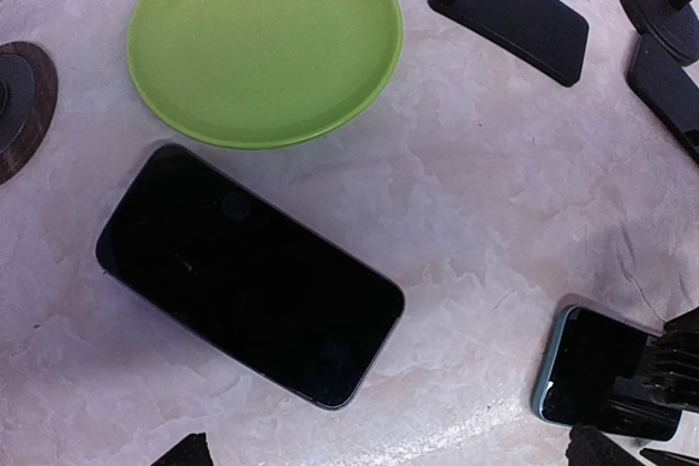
**Question:** Which lies at a greater distance from the gripper's fingertips, the dark round coaster at pixel (33, 79) or the phone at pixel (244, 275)?
**Answer:** dark round coaster

**Question:** Taking the green plate at pixel (255, 53) as the starting point, is the phone up or down in the frame?
**Answer:** down

**Question:** Left or right: which way does the green plate at pixel (255, 53) travel to reach the dark round coaster at pixel (33, 79) in this shot?
**Answer:** left

**Question:** Would the gripper fingertips overshoot the green plate at pixel (255, 53) given a forward move of 3 inches?
**Answer:** No.

